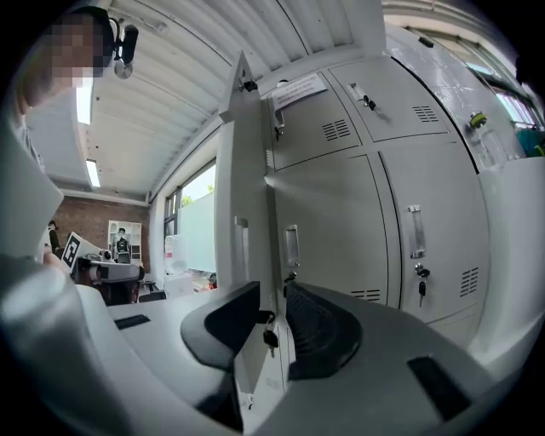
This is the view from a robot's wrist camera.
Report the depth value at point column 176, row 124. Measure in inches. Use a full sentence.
The distance between the lens and point column 176, row 124 is 54.2 in.

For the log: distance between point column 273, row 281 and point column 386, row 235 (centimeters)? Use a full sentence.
The segment joining point column 273, row 281 and point column 386, row 235 has a length of 30.2 cm.

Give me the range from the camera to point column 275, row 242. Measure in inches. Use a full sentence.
The distance from the camera to point column 275, row 242 is 14.1 in.

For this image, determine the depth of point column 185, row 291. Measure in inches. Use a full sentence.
The distance from the camera to point column 185, row 291 is 46.5 in.

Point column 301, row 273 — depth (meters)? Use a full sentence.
Point column 301, row 273 has a depth from the camera of 0.309 m.

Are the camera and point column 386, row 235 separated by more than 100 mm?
Yes.

